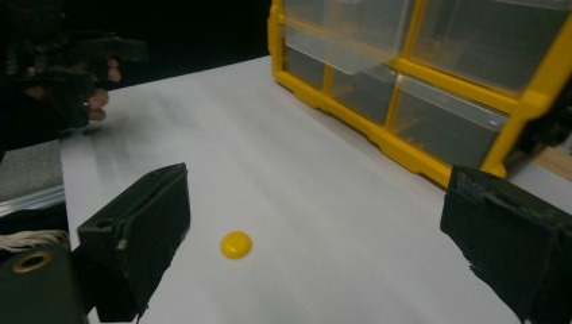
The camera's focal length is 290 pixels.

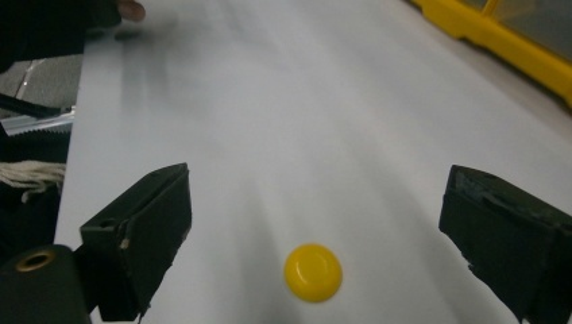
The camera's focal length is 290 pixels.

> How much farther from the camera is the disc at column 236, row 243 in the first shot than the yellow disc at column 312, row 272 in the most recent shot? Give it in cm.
12.7
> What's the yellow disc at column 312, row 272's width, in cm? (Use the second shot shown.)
2.9
